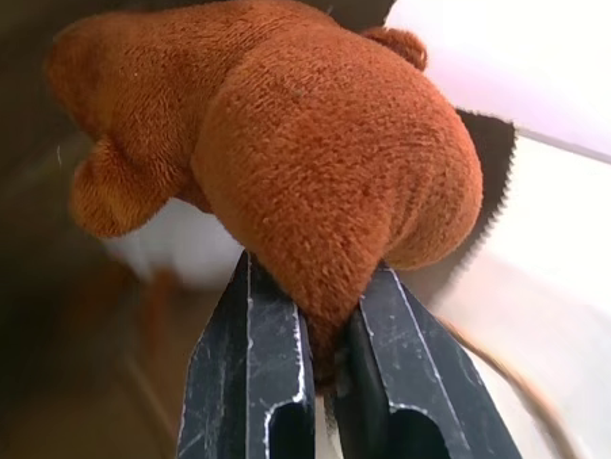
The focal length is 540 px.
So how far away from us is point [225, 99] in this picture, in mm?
Depth: 85 mm.

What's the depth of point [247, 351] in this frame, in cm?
6.3 cm, roughly.

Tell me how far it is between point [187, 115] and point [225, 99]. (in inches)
My estimate is 0.6 in.

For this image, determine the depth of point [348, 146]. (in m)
The camera is 0.077 m from point [348, 146].

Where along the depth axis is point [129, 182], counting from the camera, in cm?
The depth is 10.6 cm.

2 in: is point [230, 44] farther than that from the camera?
yep

